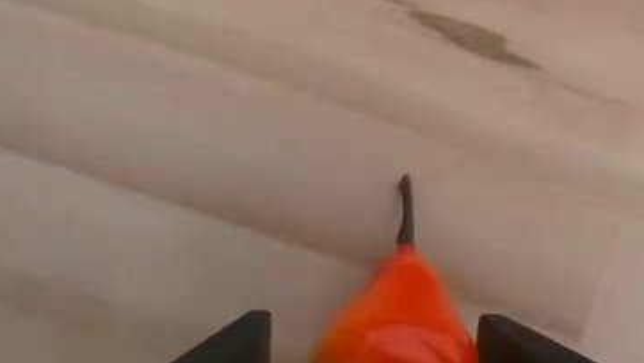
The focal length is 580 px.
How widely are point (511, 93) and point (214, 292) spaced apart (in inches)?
2.87

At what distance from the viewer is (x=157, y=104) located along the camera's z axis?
11.7 cm

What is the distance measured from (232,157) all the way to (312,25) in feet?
0.10

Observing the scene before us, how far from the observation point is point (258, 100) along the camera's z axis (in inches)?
4.64

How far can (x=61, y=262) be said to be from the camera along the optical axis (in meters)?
0.11

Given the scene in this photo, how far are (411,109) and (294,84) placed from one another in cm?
2.4

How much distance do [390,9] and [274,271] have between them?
5.8cm

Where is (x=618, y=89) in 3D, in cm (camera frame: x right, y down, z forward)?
(6.2, -1.9, 12.1)

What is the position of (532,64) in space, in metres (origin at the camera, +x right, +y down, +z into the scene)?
(0.043, -0.024, 0.120)

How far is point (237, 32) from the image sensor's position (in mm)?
119

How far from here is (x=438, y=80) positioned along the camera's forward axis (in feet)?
0.39

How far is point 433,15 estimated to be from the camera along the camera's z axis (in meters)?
0.12

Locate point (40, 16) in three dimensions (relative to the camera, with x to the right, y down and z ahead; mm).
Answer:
(-56, -32, 117)

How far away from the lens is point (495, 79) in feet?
0.39

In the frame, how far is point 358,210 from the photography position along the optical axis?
0.384 ft

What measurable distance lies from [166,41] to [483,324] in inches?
3.24

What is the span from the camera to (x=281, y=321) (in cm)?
11.5

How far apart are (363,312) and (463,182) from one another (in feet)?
0.12
